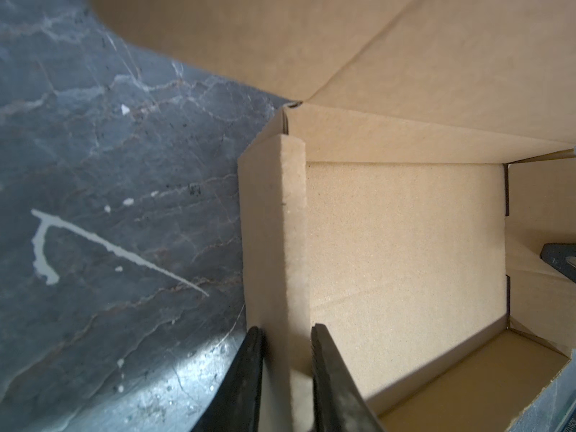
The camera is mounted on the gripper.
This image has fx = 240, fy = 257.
(1) What is the depth gap between the gripper fingertips and the box located at x=402, y=262, along the approach direction only? Roughly is fine. Don't use digits.
Solution: Seventy-one millimetres
(2) Do I correct left or right to get aligned with the box located at x=402, y=262?
Solution: Right
